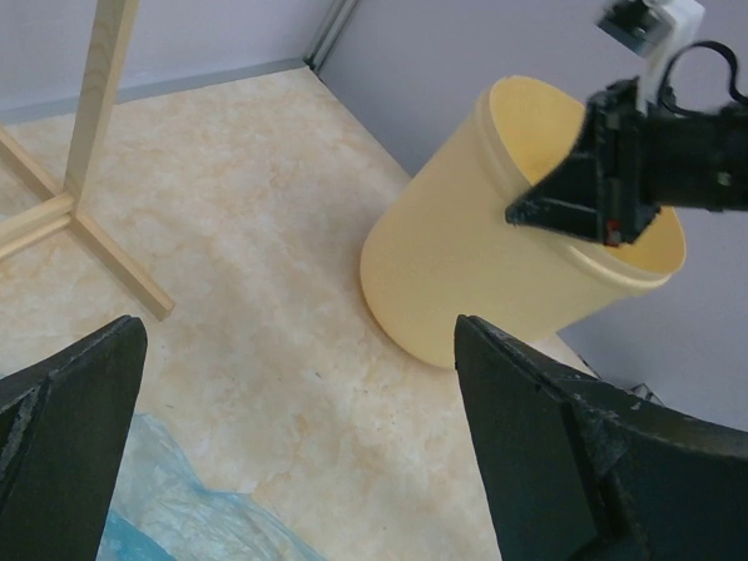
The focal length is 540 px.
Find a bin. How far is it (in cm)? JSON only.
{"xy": [460, 261], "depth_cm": 48.7}
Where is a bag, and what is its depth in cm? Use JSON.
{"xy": [172, 511], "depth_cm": 42.1}
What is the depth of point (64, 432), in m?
0.099
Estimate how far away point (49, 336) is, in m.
0.457
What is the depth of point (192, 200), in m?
0.614
